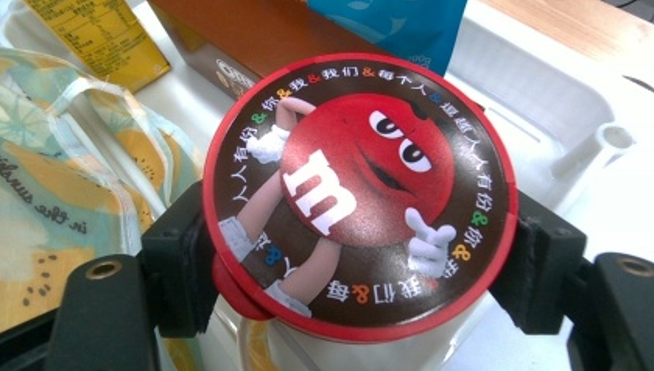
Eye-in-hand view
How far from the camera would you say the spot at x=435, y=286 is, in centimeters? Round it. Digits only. 7
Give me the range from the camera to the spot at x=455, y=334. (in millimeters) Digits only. 124
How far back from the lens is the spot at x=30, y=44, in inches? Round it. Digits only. 9
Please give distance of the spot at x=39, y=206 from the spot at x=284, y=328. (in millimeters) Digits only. 107
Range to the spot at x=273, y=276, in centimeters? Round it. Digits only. 7
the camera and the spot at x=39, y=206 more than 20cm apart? No.
